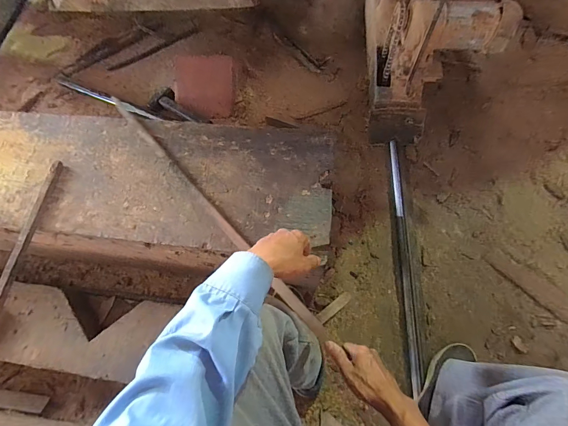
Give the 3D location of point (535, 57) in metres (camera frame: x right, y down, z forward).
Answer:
(0.904, -0.560, 1.197)

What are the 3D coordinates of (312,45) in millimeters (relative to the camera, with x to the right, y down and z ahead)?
(114, -674, 1335)

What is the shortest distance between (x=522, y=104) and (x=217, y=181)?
3.542 feet

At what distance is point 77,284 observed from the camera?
94.8 cm

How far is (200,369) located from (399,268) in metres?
0.680

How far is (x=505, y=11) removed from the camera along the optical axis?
845 mm

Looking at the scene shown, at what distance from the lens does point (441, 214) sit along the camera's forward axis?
0.987 meters

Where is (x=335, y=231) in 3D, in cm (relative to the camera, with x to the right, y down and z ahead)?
(14.5, 5.4, 94.1)

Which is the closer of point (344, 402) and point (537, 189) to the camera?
point (344, 402)

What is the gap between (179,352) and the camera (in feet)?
1.093

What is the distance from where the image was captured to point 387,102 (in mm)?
980

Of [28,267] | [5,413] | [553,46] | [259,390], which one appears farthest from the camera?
[553,46]

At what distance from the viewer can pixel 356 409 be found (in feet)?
2.532

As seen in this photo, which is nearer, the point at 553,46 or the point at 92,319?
the point at 92,319

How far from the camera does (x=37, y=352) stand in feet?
2.575

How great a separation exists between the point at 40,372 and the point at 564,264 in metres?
1.401

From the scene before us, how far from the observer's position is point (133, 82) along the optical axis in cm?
128.6

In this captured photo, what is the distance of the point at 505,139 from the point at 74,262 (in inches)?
54.43

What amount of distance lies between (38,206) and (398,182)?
3.023 feet

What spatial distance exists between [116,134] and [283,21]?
0.936 m

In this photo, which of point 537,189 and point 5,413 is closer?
point 5,413

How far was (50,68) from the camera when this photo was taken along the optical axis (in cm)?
138.3

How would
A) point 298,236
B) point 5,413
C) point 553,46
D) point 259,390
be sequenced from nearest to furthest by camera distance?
point 259,390 < point 298,236 < point 5,413 < point 553,46
